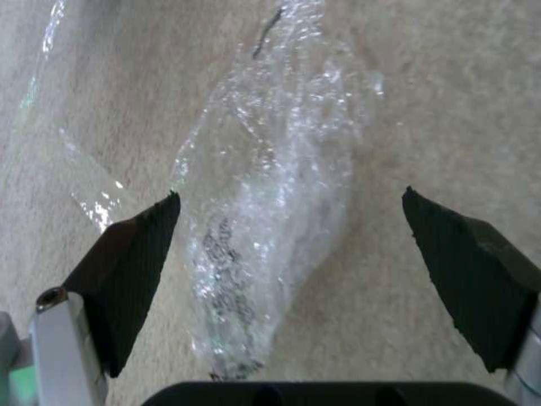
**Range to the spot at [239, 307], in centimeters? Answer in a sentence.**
In camera coordinates, the spot at [239, 307] has a depth of 18.4 cm.

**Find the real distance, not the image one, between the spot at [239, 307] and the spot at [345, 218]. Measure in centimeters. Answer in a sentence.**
The distance from the spot at [239, 307] to the spot at [345, 218] is 8.2 cm.

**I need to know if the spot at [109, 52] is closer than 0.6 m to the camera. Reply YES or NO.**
YES.

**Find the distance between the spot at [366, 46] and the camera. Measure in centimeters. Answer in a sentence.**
Measured from the camera, the spot at [366, 46] is 17.3 cm away.

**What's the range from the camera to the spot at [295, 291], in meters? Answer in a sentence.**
The spot at [295, 291] has a depth from the camera of 0.169 m.

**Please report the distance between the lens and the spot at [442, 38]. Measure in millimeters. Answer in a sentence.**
The depth of the spot at [442, 38] is 152 mm.

